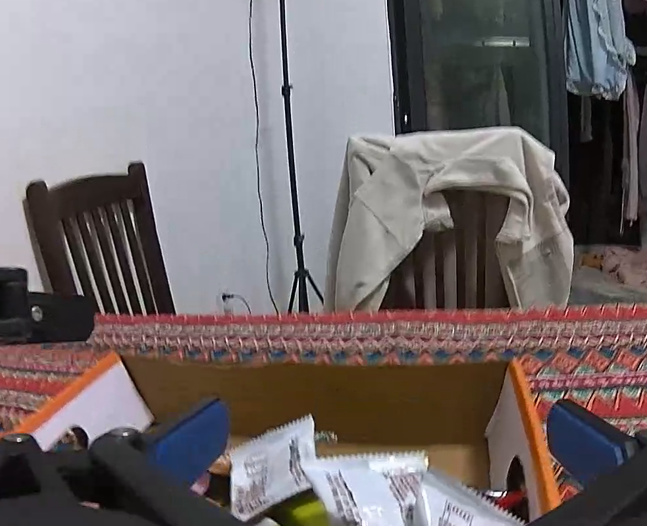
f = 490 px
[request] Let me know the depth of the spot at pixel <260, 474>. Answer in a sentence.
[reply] It's roughly 269 mm from the lens.
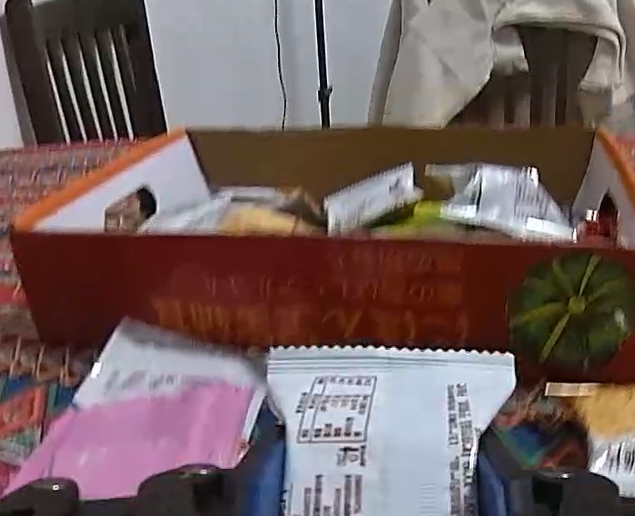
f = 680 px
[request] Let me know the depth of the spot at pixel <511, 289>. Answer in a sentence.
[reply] It's roughly 272 mm from the lens.
